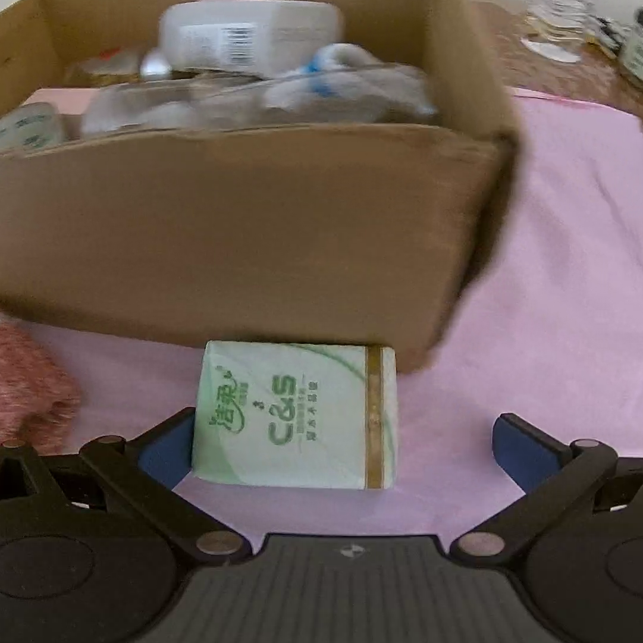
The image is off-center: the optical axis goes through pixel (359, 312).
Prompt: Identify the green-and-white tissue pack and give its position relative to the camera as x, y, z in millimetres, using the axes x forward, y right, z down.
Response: (120, -15, 29)

